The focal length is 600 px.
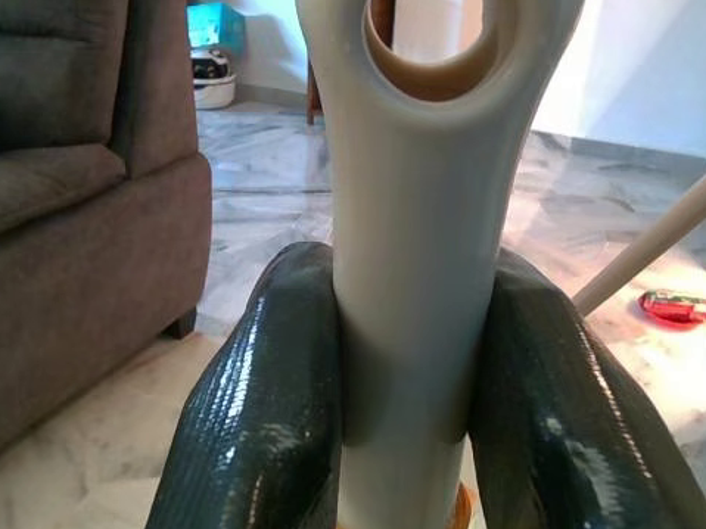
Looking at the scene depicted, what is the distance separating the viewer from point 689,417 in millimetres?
1273

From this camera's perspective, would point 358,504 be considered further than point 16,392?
No

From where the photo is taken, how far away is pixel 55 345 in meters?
1.012

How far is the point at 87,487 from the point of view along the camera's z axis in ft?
3.475

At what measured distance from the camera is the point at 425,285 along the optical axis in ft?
0.229

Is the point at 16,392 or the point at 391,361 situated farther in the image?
the point at 16,392

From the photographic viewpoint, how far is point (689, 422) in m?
1.264

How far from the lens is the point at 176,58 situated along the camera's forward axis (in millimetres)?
1081

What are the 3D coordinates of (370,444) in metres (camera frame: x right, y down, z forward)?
(0.002, 0.025, 0.086)

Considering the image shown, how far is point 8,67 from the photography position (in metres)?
0.932

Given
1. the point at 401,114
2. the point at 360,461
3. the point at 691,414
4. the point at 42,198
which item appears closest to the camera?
the point at 401,114

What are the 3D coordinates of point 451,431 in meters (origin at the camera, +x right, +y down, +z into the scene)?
(0.014, 0.024, 0.087)

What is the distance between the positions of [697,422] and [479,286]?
4.680 feet

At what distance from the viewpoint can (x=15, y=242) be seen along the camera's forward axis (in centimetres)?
89.6

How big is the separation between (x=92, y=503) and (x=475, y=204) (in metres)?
1.146

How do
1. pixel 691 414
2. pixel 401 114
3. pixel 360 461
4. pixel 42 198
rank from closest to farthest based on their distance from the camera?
pixel 401 114 < pixel 360 461 < pixel 42 198 < pixel 691 414

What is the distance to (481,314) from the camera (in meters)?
0.077

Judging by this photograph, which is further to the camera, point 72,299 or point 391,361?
point 72,299

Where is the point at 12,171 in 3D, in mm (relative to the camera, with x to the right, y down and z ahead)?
(-524, -144, 897)

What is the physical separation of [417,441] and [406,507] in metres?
0.017

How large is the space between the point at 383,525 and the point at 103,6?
3.395 feet
